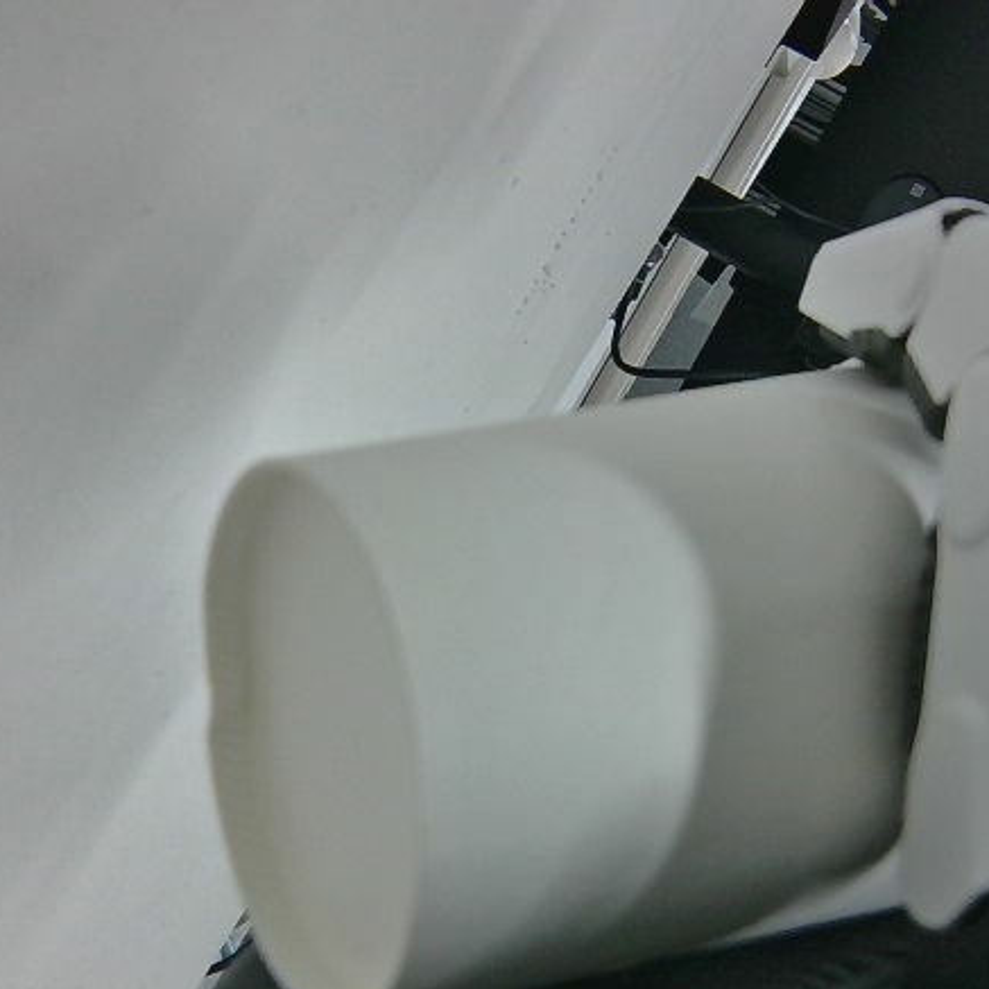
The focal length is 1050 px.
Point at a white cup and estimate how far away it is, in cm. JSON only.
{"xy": [562, 695], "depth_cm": 9.4}
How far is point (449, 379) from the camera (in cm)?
32.0
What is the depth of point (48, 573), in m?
0.180
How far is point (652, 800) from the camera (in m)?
0.097
